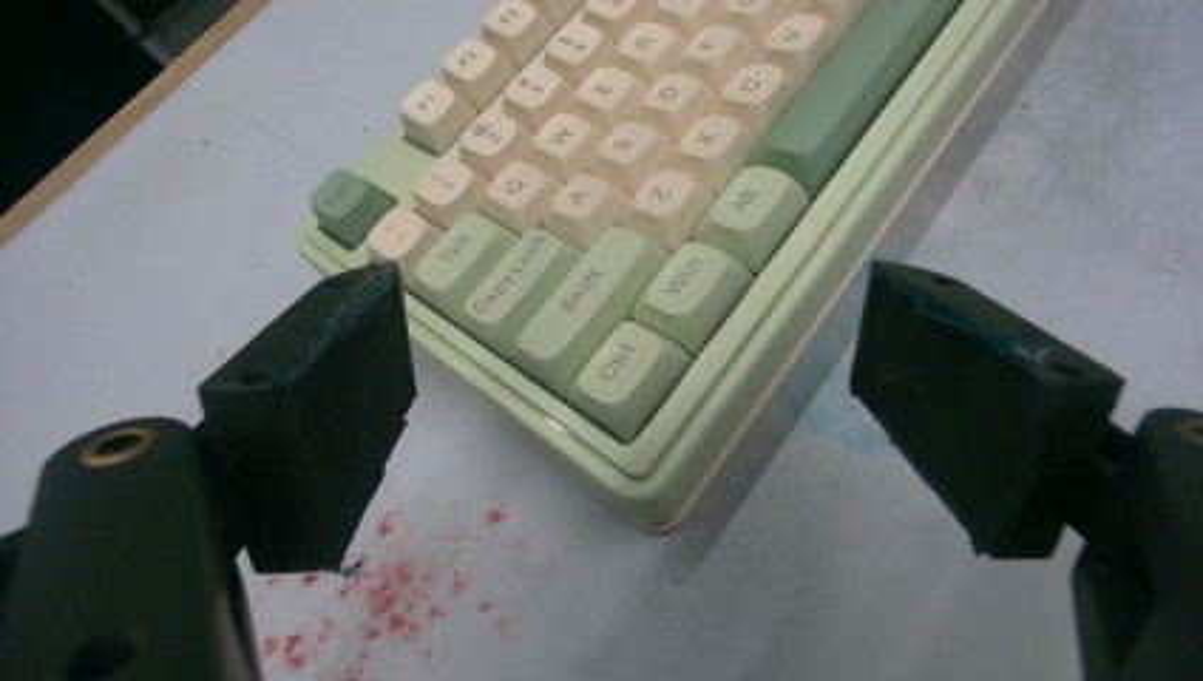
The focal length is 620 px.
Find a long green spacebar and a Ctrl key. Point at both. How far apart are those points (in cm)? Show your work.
Long green spacebar: pixel (824, 120), depth ≈ 14.1 cm
Ctrl key: pixel (634, 373), depth ≈ 12.5 cm
Gap in the image plane ≈ 7.2 cm
Depth gap = 14.1 - 12.5 = 1.6 cm
Distance = √(gap in the image plane² + depth gap²) = √(7.2² + 1.6²) = 7.4 cm
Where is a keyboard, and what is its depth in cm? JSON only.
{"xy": [636, 180], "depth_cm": 15.3}
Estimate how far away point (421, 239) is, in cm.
16.0
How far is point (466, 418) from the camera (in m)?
0.169
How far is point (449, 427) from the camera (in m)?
0.170
